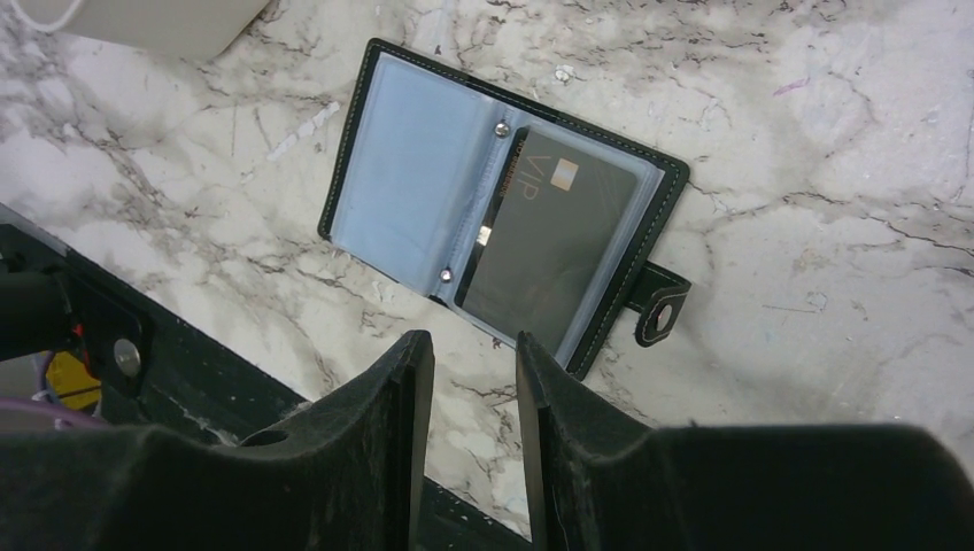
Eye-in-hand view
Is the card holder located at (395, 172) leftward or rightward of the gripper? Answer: Left.
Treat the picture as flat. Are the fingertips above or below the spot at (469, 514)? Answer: Above.
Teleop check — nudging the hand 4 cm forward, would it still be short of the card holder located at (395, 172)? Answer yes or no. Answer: yes
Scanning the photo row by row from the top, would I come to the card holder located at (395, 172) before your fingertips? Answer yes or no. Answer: Yes.
